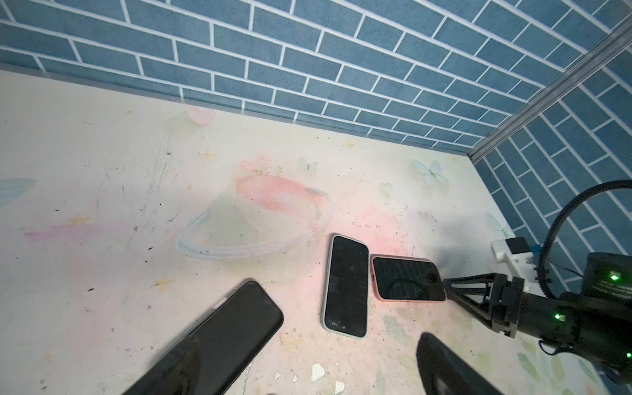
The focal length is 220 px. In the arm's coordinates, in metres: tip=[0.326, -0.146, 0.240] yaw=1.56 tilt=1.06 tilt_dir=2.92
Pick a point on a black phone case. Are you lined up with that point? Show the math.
Black phone case: pixel (226, 338)
Spot straight below the gripper: (243, 359)
Offset right in the image ≈ -0.023 m
Offset up in the image ≈ 0.021 m
Image right, in the arm's axes = (cos(yaw), sin(yaw)) = (cos(1.56), sin(1.56)) = (0.011, 1.000)
Image up, in the arm's axes = (-sin(yaw), cos(yaw)) = (-1.000, 0.011)
Move = offset right * image right + offset up * image up = -0.023 * (0.011, 1.000) + 0.021 * (-1.000, 0.011) = (-0.021, -0.023) m
Target = tip + move = (0.326, -0.146) + (-0.021, -0.023) = (0.305, -0.169) m
Distance to move = sqrt((-0.021)^2 + (-0.023)^2) = 0.031 m
Lined up (within 0.02 m)? 0.031 >= 0.02, so no
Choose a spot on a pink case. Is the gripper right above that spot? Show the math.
Pink case: pixel (407, 283)
Spot straight below the gripper: (243, 359)
Offset right in the image ≈ 0.274 m
Offset up in the image ≈ 0.105 m
Image right, in the arm's axes = (cos(yaw), sin(yaw)) = (cos(1.56), sin(1.56)) = (0.011, 1.000)
Image up, in the arm's axes = (-sin(yaw), cos(yaw)) = (-1.000, 0.011)
Move = offset right * image right + offset up * image up = 0.274 * (0.011, 1.000) + 0.105 * (-1.000, 0.011) = (-0.102, 0.275) m
Target = tip + move = (0.326, -0.146) + (-0.102, 0.275) = (0.224, 0.129) m
Distance to move = sqrt((-0.102)^2 + 0.275^2) = 0.293 m
Lined up (within 0.02 m)? 0.293 >= 0.02, so no
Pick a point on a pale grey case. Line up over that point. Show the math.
Pale grey case: pixel (344, 285)
Spot straight below the gripper: (243, 359)
Offset right in the image ≈ 0.146 m
Offset up in the image ≈ 0.093 m
Image right, in the arm's axes = (cos(yaw), sin(yaw)) = (cos(1.56), sin(1.56)) = (0.011, 1.000)
Image up, in the arm's axes = (-sin(yaw), cos(yaw)) = (-1.000, 0.011)
Move = offset right * image right + offset up * image up = 0.146 * (0.011, 1.000) + 0.093 * (-1.000, 0.011) = (-0.091, 0.147) m
Target = tip + move = (0.326, -0.146) + (-0.091, 0.147) = (0.235, 0.001) m
Distance to move = sqrt((-0.091)^2 + 0.147^2) = 0.173 m
Lined up already (within 0.02 m)? 0.173 >= 0.02, so no
